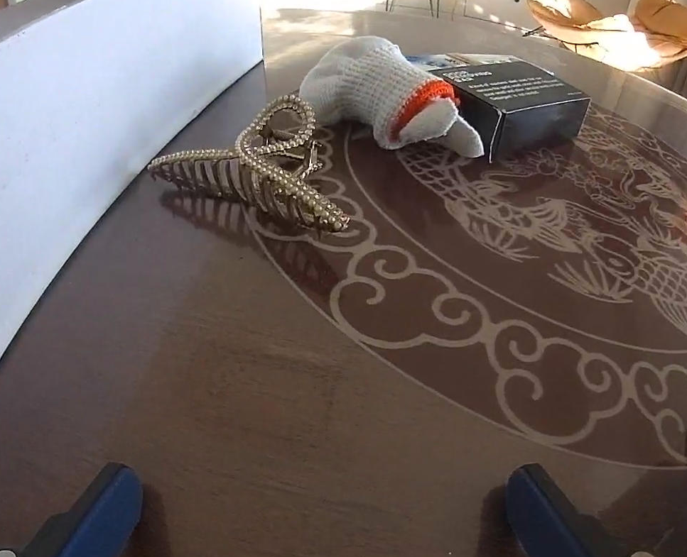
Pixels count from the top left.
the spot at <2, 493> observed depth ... 9.5 cm
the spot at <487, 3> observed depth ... 217.7 cm
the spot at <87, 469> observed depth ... 10.5 cm
